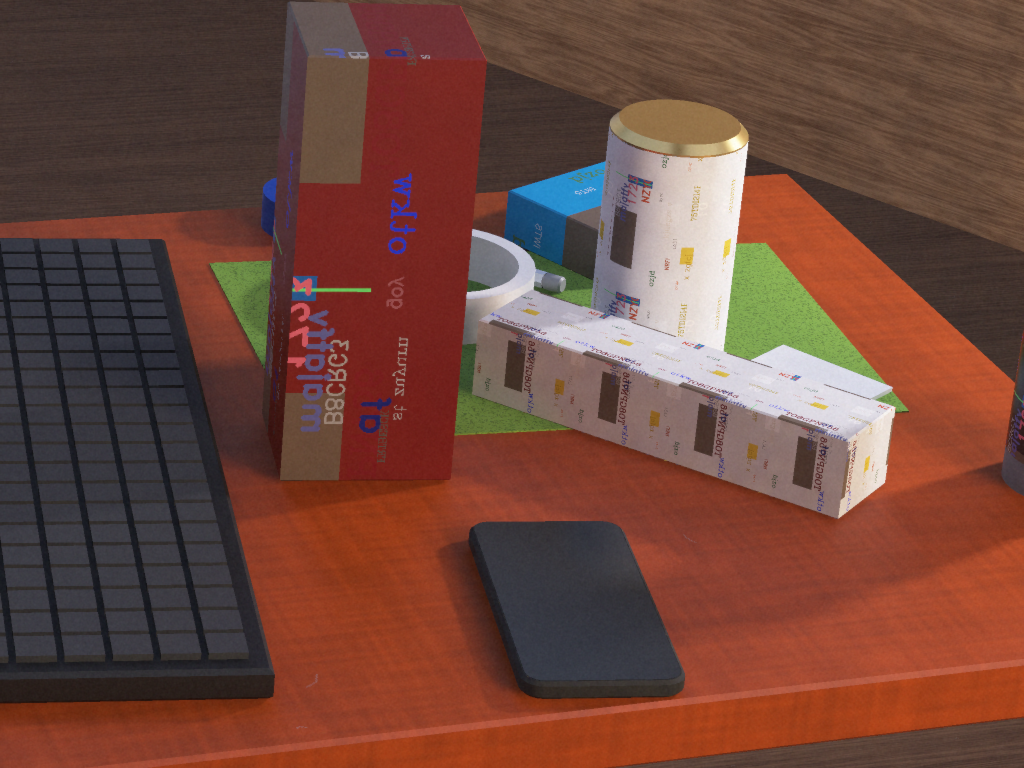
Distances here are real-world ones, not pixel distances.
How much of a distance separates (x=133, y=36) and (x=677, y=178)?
3.109 metres

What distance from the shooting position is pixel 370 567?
1605mm

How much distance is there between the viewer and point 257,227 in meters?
1.931

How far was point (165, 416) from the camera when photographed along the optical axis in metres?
1.682

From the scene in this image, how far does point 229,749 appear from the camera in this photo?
145.9cm

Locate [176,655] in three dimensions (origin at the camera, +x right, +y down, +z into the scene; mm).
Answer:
(-133, 108, 1490)

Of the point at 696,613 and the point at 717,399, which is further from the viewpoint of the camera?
the point at 717,399

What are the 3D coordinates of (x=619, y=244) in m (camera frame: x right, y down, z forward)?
(0.051, -0.066, 1.776)

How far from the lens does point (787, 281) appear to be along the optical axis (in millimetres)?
1924

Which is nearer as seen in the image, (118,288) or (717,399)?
(717,399)

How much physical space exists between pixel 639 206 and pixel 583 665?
0.309 m

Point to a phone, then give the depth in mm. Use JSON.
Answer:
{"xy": [574, 610], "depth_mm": 1568}

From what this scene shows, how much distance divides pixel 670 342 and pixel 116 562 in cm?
31.8

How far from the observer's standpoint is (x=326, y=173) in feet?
5.280

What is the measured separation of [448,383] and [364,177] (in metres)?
0.107

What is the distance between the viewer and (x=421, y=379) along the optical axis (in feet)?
5.446

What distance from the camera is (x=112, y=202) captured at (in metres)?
4.290

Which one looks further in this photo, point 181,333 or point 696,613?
point 181,333
